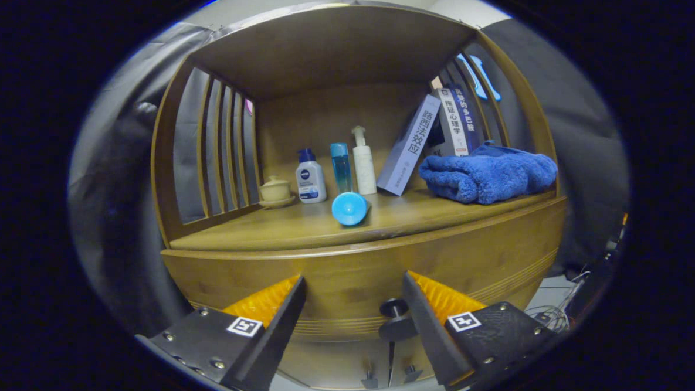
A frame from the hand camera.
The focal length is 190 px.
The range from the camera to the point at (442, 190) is 24.6 cm.
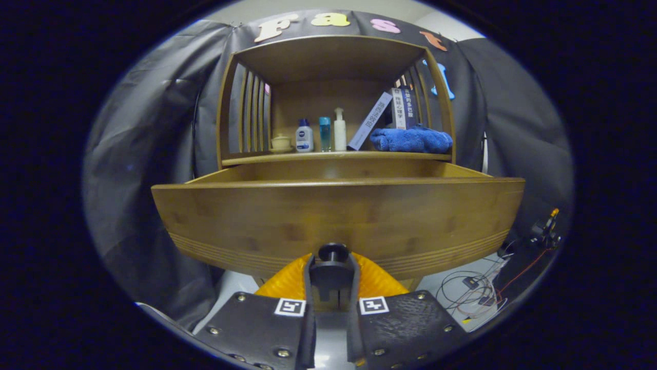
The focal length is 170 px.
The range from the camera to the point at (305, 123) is 55.0 cm.
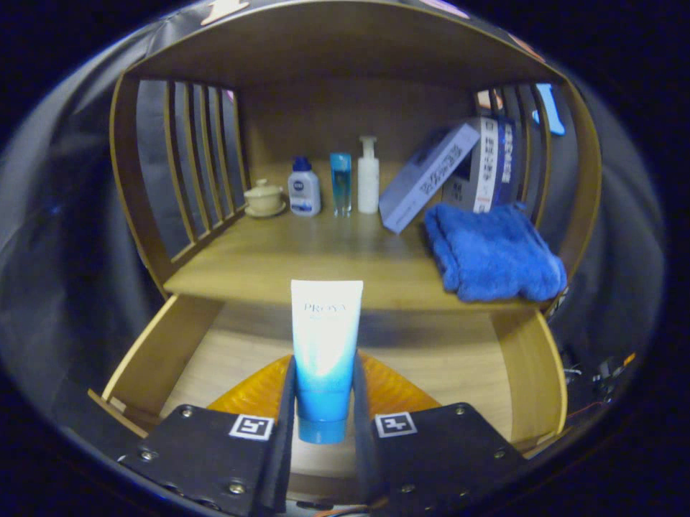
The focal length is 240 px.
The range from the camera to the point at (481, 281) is 22.3 cm.
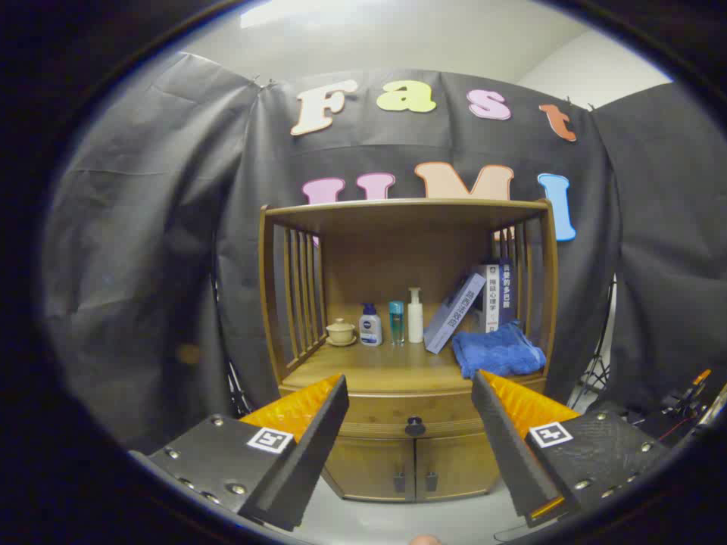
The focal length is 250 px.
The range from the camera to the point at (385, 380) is 45.9 cm.
